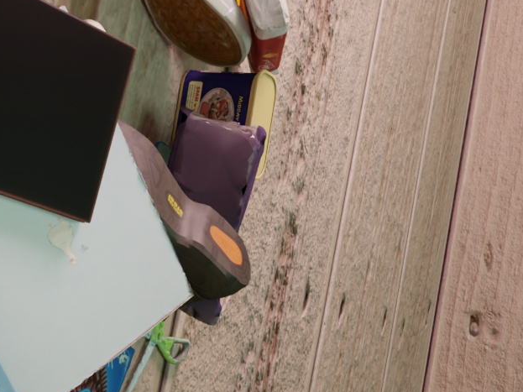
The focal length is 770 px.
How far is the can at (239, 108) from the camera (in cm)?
84.4
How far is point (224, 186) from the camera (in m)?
0.74
